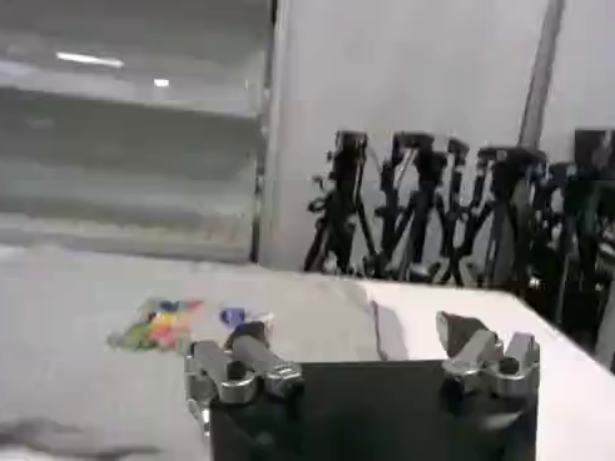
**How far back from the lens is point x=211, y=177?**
1.44 m

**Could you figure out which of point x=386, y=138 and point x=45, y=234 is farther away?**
point x=386, y=138

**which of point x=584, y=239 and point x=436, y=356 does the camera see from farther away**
point x=584, y=239

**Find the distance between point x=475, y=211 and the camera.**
1.41 m

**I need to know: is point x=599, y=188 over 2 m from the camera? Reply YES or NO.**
NO

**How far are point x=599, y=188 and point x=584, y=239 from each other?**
0.16 m

